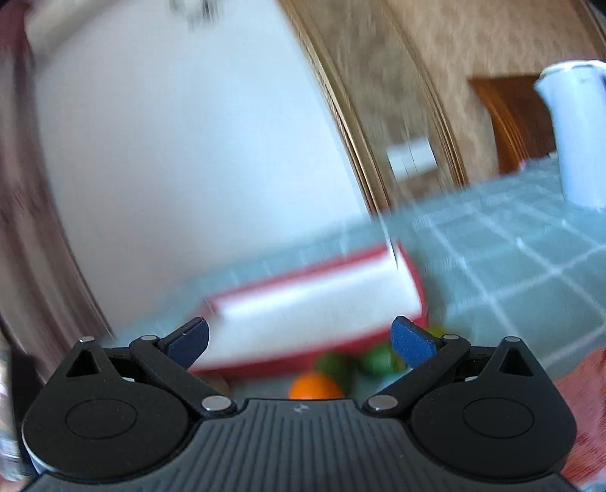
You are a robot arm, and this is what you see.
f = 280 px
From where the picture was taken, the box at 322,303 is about 36.6 cm away.
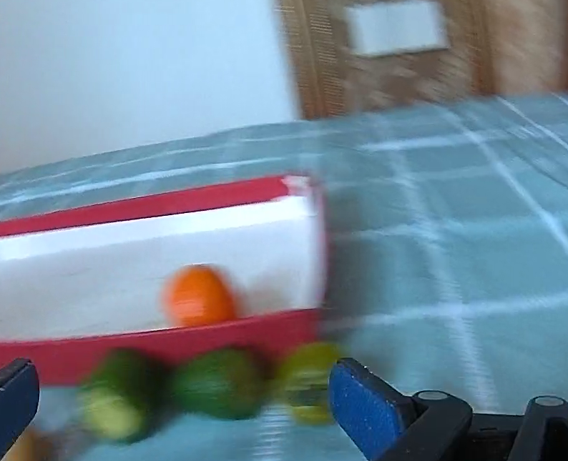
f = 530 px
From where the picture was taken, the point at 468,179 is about 43.1 cm away.
